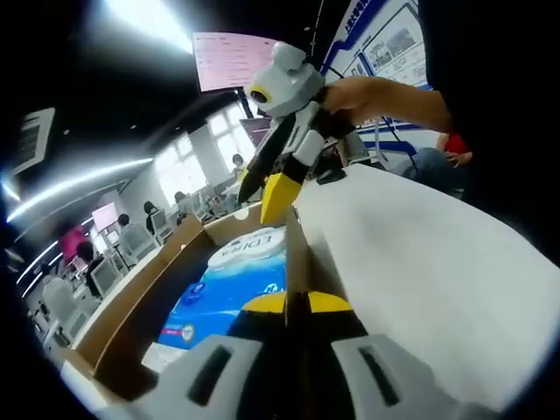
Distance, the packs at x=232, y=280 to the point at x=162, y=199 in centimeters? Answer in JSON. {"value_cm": 489.6}
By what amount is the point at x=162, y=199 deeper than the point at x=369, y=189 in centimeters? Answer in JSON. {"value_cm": 342.6}
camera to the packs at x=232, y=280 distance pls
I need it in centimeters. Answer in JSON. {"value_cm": 16.6}
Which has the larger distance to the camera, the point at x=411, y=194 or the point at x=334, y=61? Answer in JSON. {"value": "point at x=334, y=61"}
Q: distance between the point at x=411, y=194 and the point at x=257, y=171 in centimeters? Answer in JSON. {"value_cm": 27.5}
